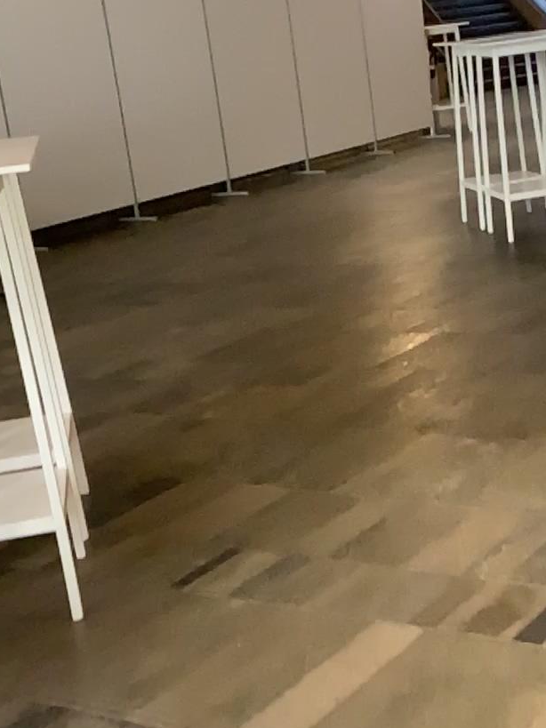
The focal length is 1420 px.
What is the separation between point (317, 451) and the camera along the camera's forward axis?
15.7 feet

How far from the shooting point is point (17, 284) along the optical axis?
12.4ft

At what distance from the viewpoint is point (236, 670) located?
10.8ft

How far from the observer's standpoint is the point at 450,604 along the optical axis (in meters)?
3.48

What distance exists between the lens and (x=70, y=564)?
154 inches

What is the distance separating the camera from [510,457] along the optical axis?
176 inches

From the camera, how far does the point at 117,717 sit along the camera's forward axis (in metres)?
3.16

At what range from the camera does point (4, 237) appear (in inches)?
149

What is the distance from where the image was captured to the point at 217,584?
3811 mm
